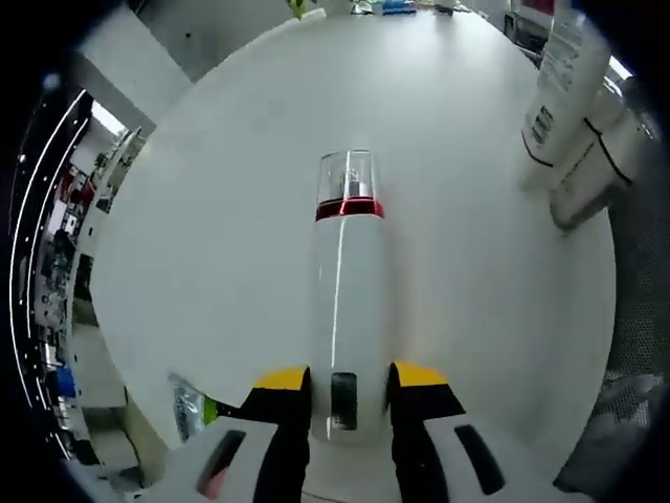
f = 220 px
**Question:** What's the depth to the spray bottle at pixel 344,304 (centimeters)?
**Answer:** 10.0 cm

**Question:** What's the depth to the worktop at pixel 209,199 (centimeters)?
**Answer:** 20.6 cm

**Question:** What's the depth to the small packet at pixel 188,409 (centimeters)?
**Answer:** 14.5 cm

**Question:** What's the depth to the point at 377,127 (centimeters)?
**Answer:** 17.4 cm

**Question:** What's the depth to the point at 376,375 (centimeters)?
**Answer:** 9.1 cm

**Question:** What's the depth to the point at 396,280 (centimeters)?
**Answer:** 13.5 cm

